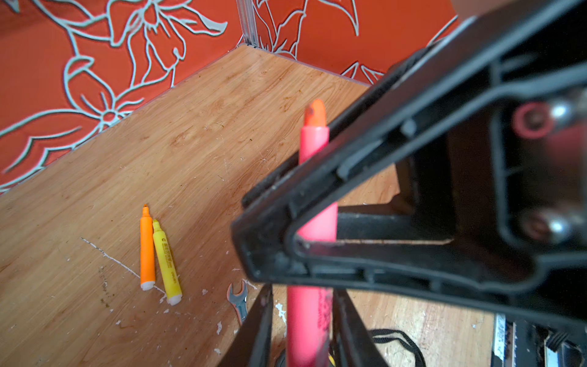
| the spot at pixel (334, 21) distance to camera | 53.0 cm |
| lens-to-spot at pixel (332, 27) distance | 54.1 cm |
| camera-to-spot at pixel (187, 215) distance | 32.3 cm |
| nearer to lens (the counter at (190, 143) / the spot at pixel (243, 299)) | The spot at pixel (243, 299) |
